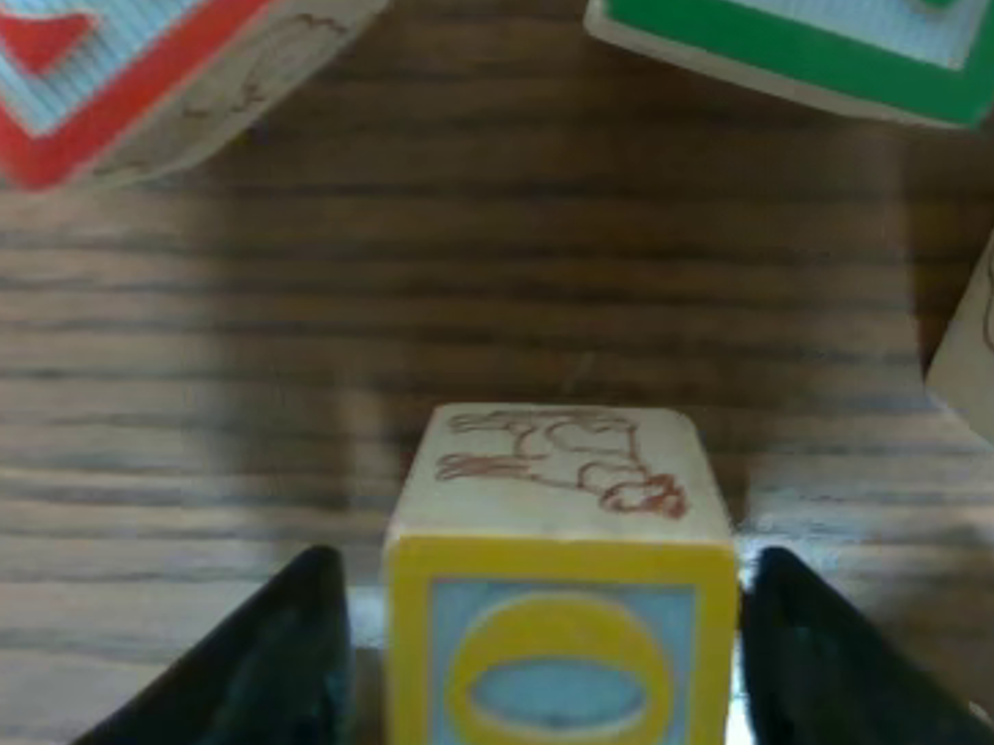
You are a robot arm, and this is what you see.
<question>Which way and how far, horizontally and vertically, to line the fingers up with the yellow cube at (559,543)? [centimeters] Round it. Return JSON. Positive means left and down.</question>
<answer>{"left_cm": 0, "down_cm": -2}</answer>
